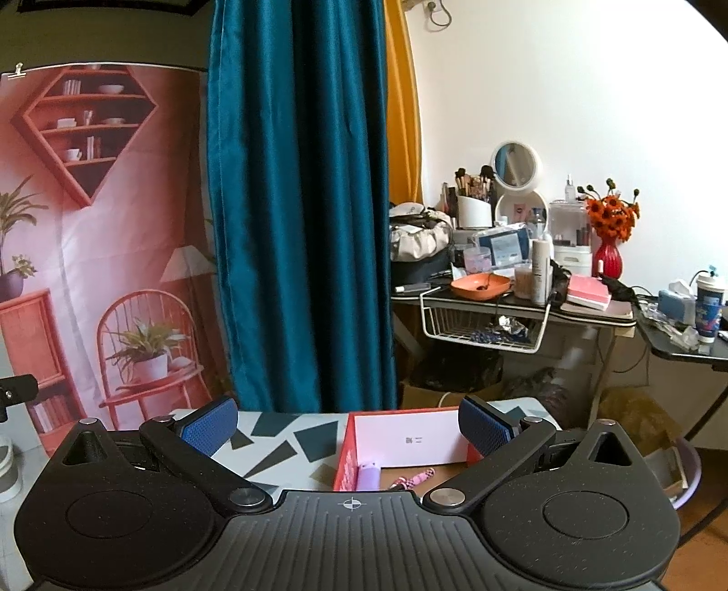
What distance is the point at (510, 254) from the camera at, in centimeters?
That's 100.4 centimeters.
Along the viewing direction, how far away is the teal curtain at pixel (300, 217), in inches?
29.1 inches from the camera.
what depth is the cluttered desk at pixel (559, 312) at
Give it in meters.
I'd say 0.696 meters.
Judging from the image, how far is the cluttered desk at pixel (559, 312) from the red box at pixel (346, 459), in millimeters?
583 millimeters or so.
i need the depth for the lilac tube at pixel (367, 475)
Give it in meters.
About 0.564 meters.
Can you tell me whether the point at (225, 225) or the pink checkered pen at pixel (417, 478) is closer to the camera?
The closer one is the pink checkered pen at pixel (417, 478).
